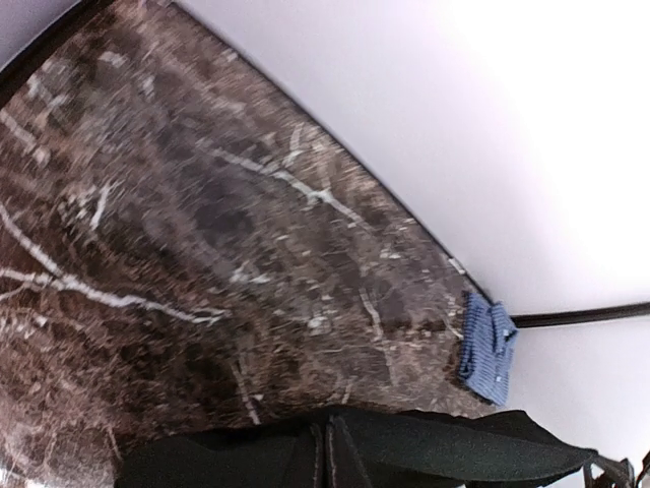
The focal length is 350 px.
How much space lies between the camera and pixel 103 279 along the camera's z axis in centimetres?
25.2

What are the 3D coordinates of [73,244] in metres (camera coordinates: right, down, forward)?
(-0.199, -0.001, 0.239)

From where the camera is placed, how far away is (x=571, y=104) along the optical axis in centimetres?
33.2

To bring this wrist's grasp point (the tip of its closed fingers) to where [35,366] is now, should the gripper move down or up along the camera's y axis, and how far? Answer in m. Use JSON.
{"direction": "down", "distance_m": 0.040}

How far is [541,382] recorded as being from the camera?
788mm

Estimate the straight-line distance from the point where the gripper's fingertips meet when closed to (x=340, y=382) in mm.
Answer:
344

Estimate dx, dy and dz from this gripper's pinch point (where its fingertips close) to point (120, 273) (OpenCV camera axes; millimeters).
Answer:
(-168, -30, 171)

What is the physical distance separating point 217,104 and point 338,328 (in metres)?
0.303

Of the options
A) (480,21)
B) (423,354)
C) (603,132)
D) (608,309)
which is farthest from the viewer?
(608,309)

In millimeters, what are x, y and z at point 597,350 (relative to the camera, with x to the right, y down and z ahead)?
(779, 290, 714)

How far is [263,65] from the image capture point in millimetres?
425

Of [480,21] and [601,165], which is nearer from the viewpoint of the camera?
[480,21]

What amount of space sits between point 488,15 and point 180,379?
1.561 ft

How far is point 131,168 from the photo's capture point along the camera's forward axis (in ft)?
0.929

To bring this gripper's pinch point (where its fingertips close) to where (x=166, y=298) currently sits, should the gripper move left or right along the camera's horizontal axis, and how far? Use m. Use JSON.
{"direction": "left", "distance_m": 0.136}

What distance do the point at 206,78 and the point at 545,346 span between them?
1050 millimetres

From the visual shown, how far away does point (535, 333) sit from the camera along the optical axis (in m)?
0.881

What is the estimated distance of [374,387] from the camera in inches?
17.88

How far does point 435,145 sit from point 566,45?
24.2cm

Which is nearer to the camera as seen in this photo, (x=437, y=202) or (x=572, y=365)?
(x=437, y=202)

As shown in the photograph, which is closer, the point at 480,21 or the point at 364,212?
the point at 480,21

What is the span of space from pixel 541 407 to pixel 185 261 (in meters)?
0.963

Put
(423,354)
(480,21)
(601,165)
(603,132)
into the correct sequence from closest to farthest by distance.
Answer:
(480,21) < (603,132) < (601,165) < (423,354)

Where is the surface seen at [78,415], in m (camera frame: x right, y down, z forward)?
(-0.192, 0.137, 0.213)

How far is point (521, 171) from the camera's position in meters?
0.461

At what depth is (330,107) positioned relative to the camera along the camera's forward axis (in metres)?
0.467

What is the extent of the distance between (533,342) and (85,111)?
1134mm
